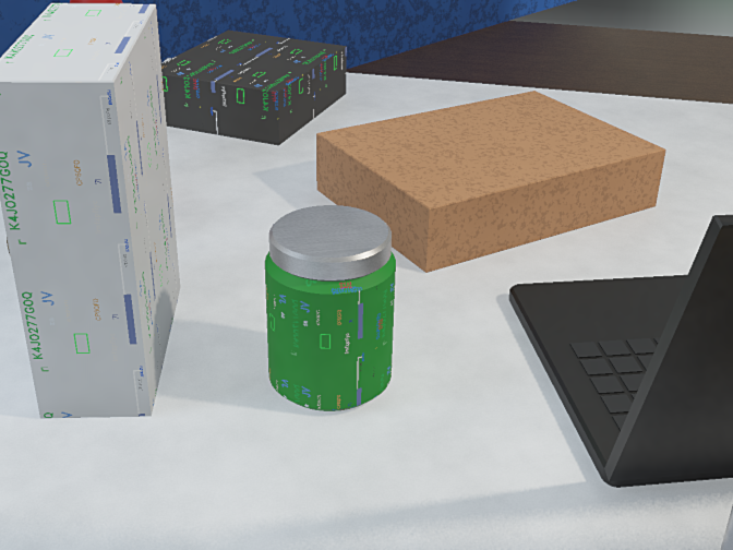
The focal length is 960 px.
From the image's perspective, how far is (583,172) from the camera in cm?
76.4

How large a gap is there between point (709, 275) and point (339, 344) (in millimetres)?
217

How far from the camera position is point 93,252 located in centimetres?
51.0

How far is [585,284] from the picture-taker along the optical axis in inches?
27.09

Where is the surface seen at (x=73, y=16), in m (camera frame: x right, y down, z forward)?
(-0.171, -0.151, 0.565)

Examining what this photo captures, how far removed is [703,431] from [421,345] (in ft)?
0.667

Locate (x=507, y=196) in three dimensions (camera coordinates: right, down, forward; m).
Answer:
(0.107, -0.059, 0.731)

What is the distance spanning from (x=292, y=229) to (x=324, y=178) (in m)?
0.285

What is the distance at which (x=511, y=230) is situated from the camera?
0.749 metres

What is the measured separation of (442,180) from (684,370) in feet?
1.072

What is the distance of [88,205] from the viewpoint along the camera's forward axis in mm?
497

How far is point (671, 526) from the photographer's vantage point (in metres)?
0.495

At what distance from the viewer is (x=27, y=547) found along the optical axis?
0.475 meters

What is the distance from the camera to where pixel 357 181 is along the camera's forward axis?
2.556 ft

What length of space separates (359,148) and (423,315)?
18.5 cm

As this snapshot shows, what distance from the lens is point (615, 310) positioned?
65.7 centimetres

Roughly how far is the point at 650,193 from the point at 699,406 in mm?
382

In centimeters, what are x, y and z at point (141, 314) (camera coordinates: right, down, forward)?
(-12.5, 2.2, 53.5)
